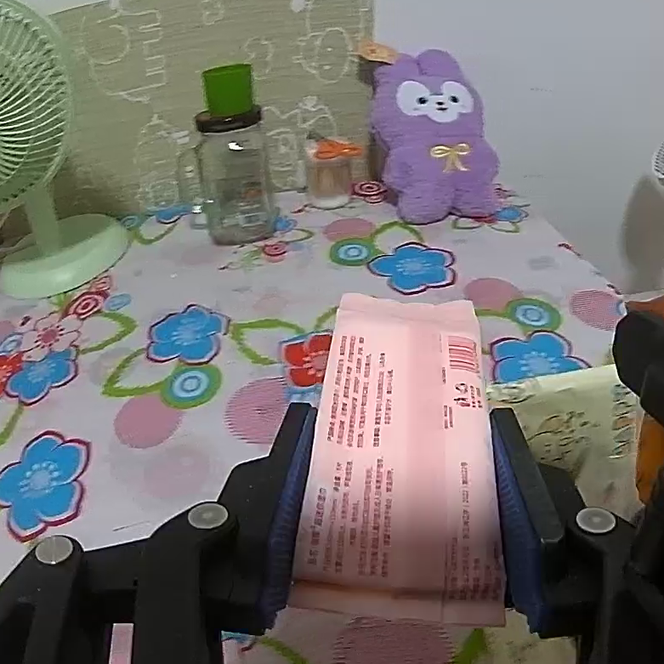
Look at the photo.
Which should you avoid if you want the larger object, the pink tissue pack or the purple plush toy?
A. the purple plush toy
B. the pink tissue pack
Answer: B
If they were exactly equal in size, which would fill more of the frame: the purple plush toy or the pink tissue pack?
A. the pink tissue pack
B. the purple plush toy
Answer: A
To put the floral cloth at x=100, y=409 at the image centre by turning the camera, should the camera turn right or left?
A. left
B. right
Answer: A
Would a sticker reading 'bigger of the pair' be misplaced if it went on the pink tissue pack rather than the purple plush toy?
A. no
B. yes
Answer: B
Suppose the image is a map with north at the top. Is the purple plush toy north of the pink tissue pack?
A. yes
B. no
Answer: A
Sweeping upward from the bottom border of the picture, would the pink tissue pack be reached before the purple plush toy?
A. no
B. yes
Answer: B
